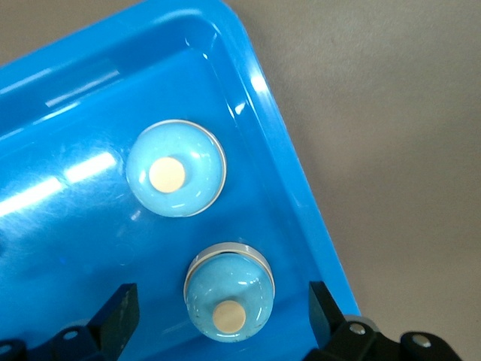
[request] What vertical offset, in the gripper frame, lies between the tray at (x=285, y=173) and the gripper's approach axis? Answer in centimetres.
[reply] 6.3 up
[request] lateral offset of the tray at (x=285, y=173) from the gripper fingers? Answer in centimetres.
[reply] 3.7 to the right
[request] Tell me whether the jaws would still fall short of the tray at (x=285, y=173) once pushed 2.7 cm along their axis. Yes or no?
[reply] no
